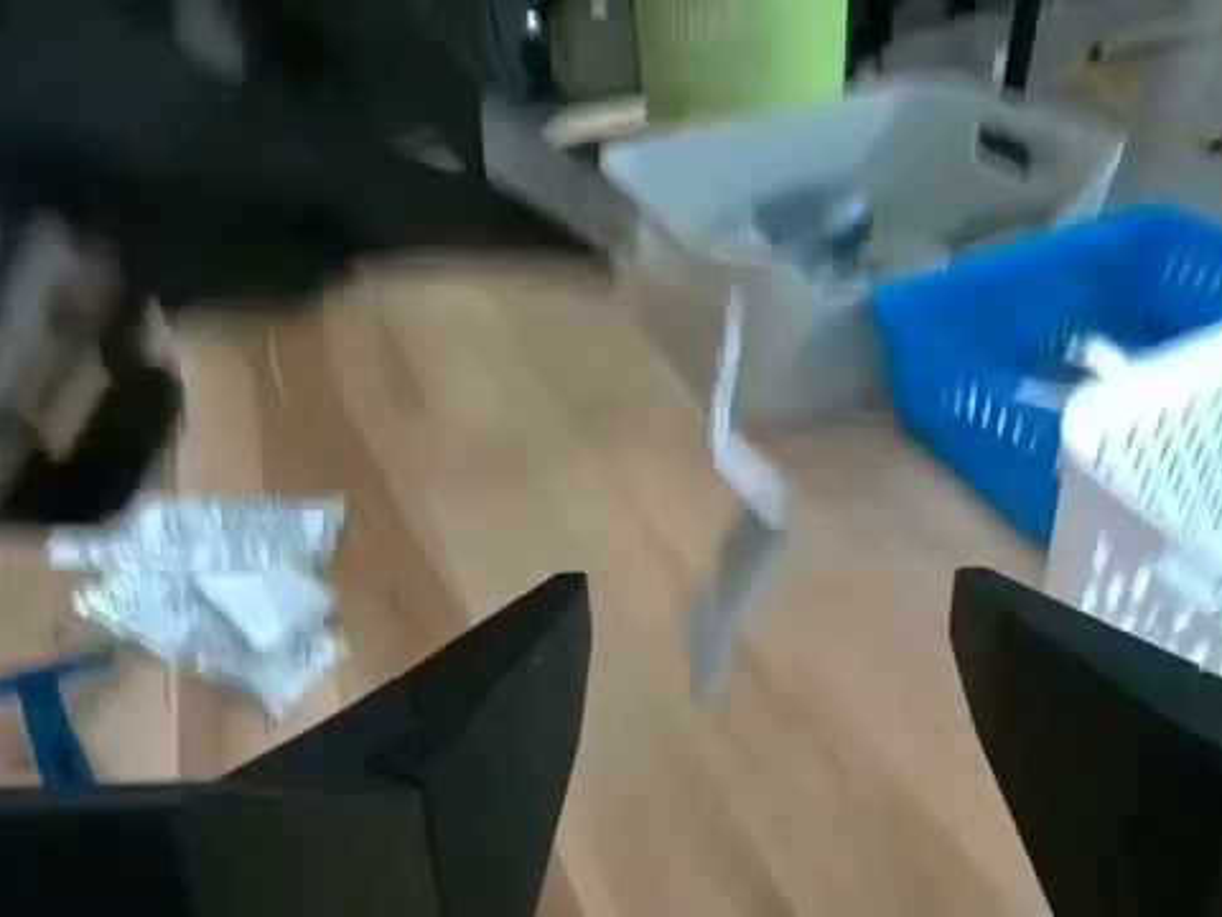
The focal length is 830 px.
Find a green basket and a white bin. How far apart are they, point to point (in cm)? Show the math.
Green basket: pixel (737, 54), depth ≈ 39.5 cm
White bin: pixel (884, 143), depth ≈ 43.3 cm
Offset across the image ≈ 8.4 cm
Depth offset = 43.3 - 39.5 = 3.8 cm
Distance = sqrt(offset across the image^2 + depth offset^2) = sqrt(8.4^2 + 3.8^2) = 9.2 cm
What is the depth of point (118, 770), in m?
0.232
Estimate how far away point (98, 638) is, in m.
0.269
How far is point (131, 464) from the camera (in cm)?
15.7
